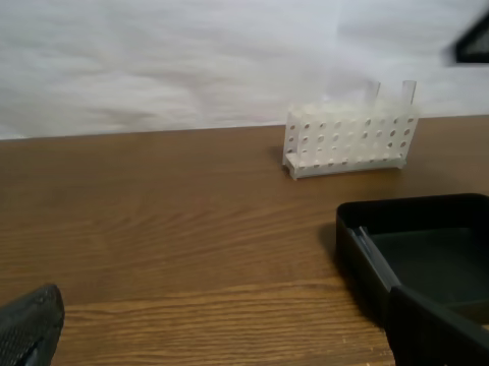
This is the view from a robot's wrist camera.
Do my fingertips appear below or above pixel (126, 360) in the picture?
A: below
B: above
B
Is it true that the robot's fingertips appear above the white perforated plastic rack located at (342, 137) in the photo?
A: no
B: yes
A
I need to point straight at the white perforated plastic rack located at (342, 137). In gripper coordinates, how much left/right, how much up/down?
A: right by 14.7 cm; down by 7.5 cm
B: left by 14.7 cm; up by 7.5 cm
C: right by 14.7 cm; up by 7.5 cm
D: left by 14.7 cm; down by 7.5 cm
A
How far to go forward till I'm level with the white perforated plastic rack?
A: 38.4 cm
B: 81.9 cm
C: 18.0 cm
A
